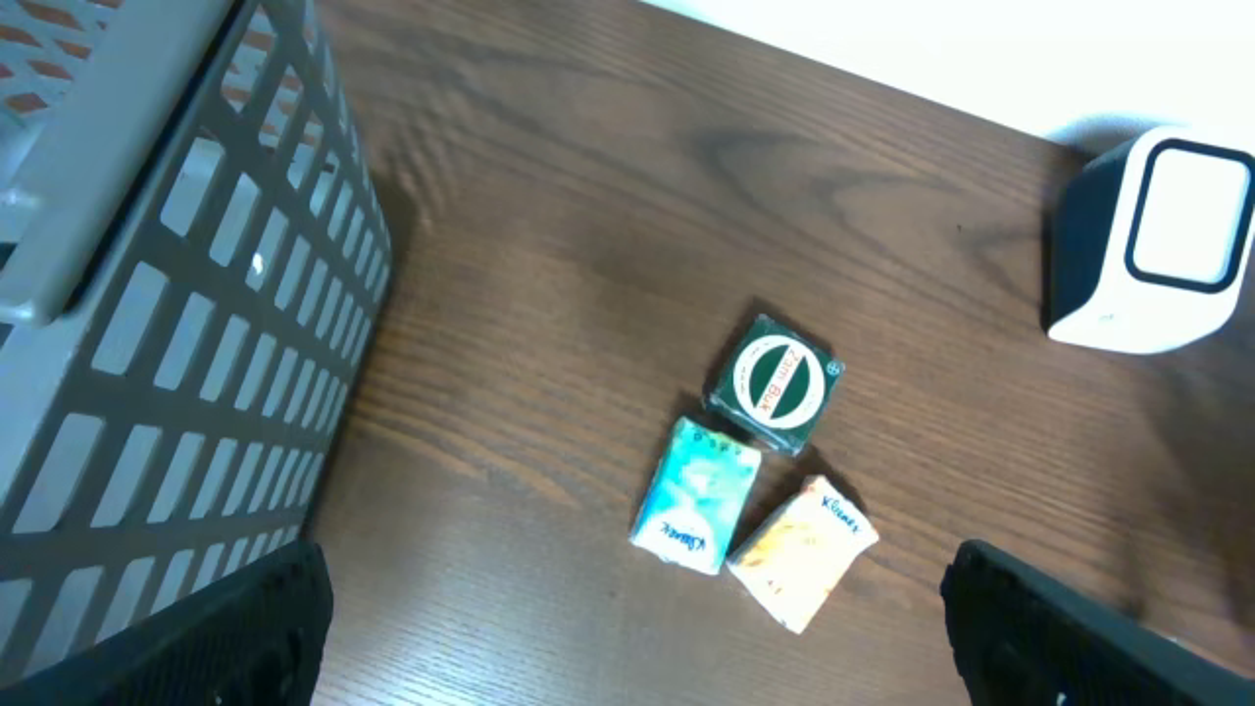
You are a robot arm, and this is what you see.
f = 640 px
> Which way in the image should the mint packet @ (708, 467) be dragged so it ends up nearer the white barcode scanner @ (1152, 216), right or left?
right
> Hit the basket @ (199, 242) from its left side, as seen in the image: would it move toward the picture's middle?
yes
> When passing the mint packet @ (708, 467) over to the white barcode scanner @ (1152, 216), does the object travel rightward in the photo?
yes
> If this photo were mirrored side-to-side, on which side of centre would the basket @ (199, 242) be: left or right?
right
